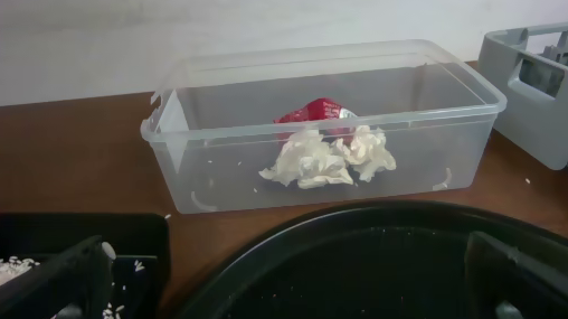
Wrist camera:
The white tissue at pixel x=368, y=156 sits 23.2 cm from the gripper's fingertips.
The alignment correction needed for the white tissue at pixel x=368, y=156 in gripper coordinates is 6.8 cm right and 9.1 cm down.
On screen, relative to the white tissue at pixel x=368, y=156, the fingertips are lower.
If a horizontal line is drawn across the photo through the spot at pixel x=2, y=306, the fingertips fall above it.
